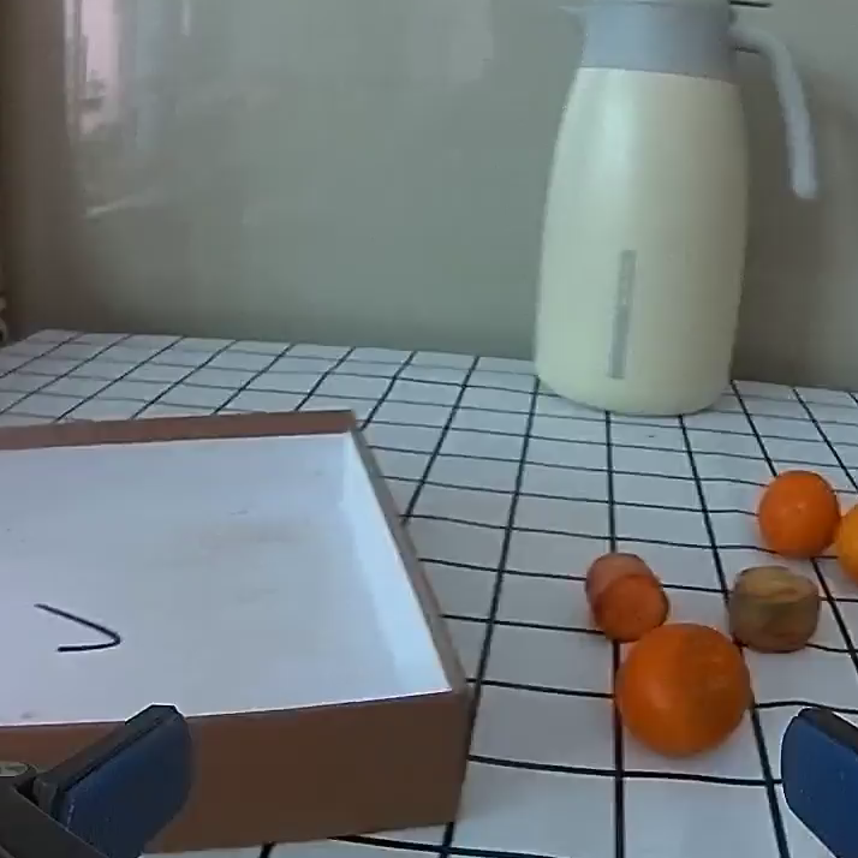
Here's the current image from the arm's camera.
The large orange seen at (x=680, y=690) is the target; the vertical direction the cream thermos jug needs to travel in the image is down.
Relative to the large orange seen at (x=680, y=690), the cream thermos jug in camera depth is farther.
The direction the cream thermos jug must move sideways to be horizontally centred in the image is left.
